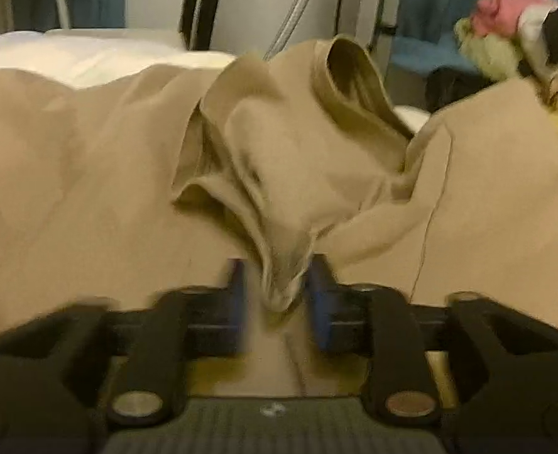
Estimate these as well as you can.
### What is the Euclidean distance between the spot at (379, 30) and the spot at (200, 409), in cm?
86.8

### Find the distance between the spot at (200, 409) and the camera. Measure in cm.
6.3

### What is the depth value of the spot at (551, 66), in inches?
31.9

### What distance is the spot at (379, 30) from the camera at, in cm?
81.1

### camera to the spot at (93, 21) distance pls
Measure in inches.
57.7

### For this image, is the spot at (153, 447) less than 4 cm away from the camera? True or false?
False.

